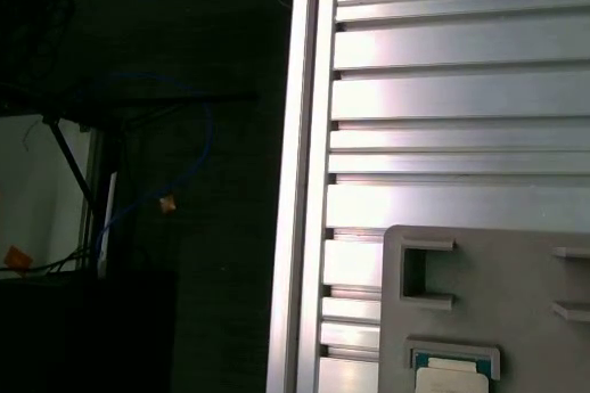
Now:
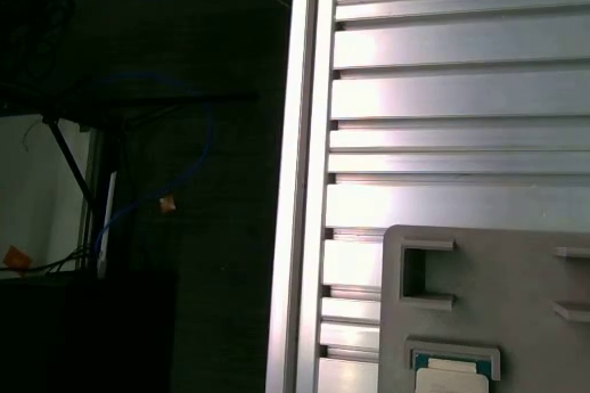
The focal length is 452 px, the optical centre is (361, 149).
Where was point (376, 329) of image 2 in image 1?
[376, 329]
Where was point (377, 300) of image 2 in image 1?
[378, 299]
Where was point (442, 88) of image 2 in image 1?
[442, 88]
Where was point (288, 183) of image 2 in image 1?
[289, 184]
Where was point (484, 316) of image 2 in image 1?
[484, 315]
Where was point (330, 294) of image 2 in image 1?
[331, 294]
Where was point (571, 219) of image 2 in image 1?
[570, 219]
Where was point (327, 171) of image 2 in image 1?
[327, 171]
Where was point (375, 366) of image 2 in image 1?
[375, 365]
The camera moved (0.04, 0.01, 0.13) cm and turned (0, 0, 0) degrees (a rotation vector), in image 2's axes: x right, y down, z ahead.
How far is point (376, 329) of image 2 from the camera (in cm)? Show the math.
Match in image 1: (376, 329)
Lens distortion: small
Without the rotation = (376, 329) rotated by (0, 0, 0) degrees = (376, 329)
Disparity in x = 376 - 376 = 0 px, too small to triangulate
Depth: about 30.8 cm
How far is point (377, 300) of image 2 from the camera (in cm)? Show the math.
Match in image 1: (378, 299)
Lens distortion: small
Without the rotation = (378, 299) rotated by (0, 0, 0) degrees = (378, 299)
Disparity in x = 378 - 377 = 1 px, too small to triangulate
Depth: about 30.9 cm
